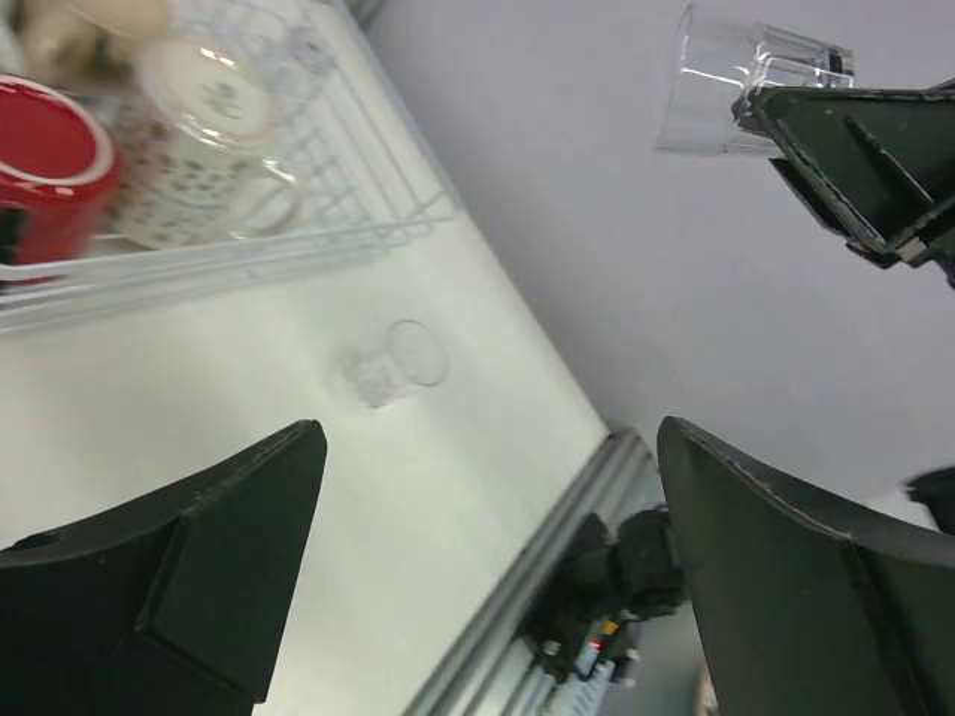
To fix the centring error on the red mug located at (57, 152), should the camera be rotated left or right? Left
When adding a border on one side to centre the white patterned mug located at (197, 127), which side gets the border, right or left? Left
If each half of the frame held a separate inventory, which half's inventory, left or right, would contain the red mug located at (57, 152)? Left
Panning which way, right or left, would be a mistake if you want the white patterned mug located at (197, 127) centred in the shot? Right
